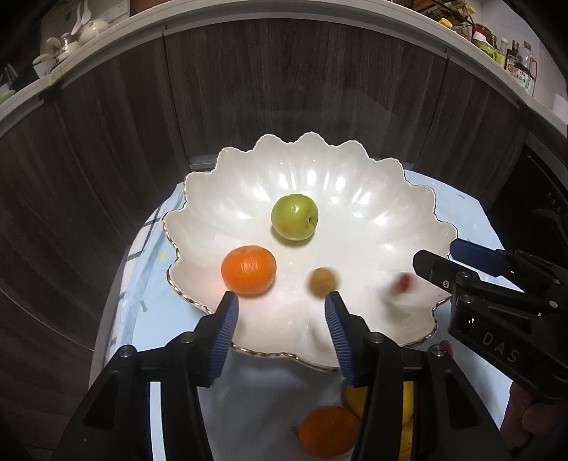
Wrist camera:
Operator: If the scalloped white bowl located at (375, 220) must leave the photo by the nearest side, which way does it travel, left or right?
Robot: right
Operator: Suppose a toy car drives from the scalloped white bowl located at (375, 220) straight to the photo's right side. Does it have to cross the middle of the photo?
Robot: no
